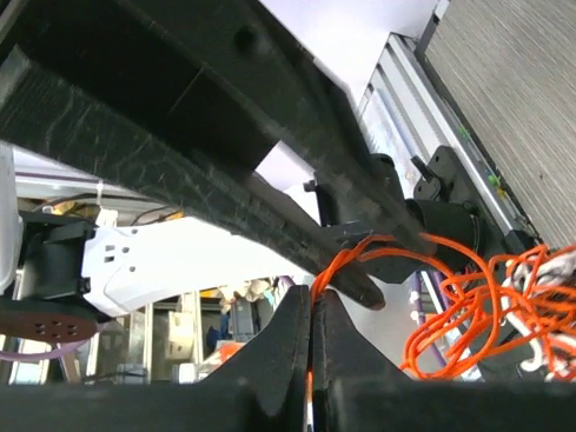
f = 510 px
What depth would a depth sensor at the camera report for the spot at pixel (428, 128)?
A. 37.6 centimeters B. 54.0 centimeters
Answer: B.
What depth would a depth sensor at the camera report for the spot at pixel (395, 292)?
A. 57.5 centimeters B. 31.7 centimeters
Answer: A.
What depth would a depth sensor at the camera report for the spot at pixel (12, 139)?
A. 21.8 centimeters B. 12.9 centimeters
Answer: B.
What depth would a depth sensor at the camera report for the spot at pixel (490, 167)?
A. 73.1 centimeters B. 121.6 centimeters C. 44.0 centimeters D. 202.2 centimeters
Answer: C.
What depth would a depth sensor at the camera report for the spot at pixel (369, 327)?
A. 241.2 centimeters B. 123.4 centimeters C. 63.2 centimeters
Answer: C.
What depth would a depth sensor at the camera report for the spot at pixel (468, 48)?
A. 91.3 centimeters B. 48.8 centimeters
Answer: B.
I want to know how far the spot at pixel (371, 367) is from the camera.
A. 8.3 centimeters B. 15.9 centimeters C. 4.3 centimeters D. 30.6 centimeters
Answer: A.
